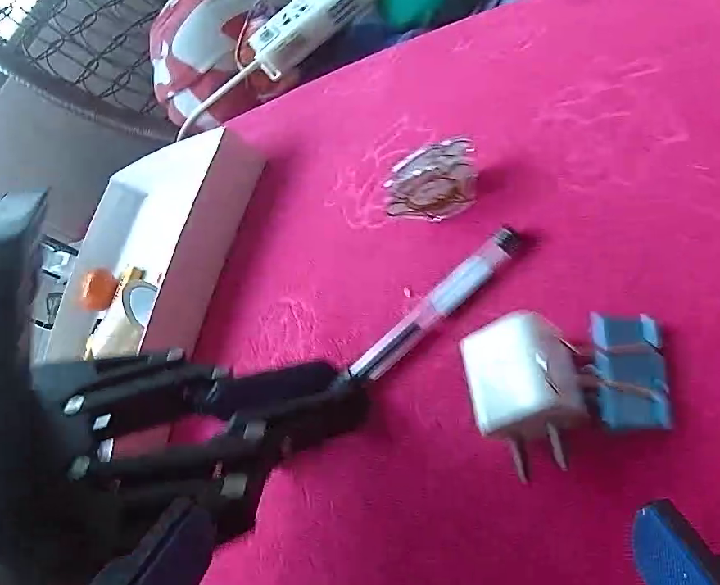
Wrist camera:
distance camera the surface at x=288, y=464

21.7 cm

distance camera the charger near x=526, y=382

12.4 cm

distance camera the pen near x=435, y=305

18.9 cm

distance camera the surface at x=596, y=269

15.5 cm

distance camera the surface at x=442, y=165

18.8 cm

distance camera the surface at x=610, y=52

18.3 cm

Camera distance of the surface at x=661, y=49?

16.6 cm

